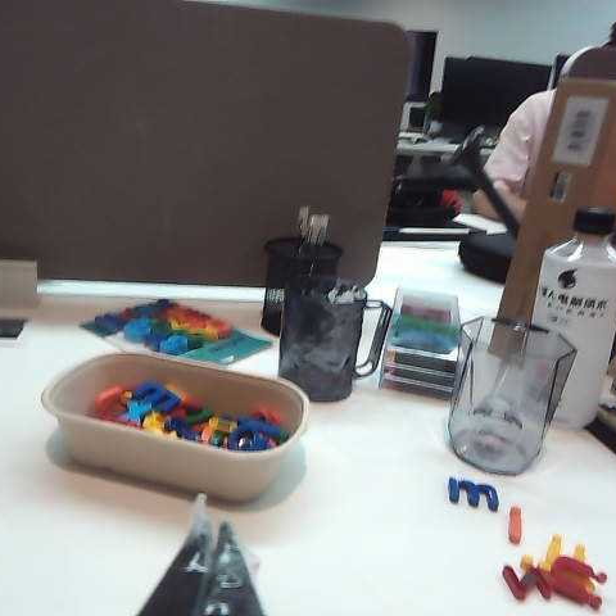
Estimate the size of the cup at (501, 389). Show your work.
Real size ≈ 11.9 cm
Edge pixels: (476, 466), (524, 322)
Size in the image = sqrt((524 - 476)^2 + (466 - 322)^2) = 152 px
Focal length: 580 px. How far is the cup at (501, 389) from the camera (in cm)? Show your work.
Depth = focal length * real size / size in the image = 580 * 11.9 / 152 = 45.4 cm
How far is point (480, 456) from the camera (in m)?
0.452
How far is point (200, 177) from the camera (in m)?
0.688
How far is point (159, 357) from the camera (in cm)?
47.8
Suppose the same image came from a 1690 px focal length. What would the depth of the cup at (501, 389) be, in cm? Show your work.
Depth = focal length * real size / size in the image = 1690 * 11.9 / 152 = 132.3 cm
